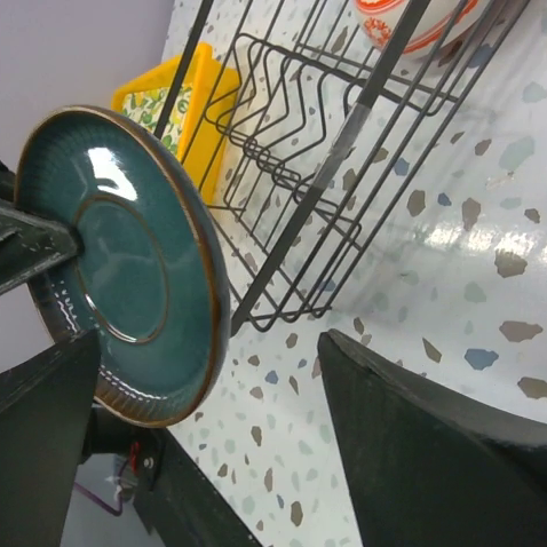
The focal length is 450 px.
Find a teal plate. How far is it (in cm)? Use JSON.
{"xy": [145, 285], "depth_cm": 19.5}
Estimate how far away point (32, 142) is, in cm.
19.7
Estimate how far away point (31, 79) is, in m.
0.756
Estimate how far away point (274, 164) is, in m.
0.458
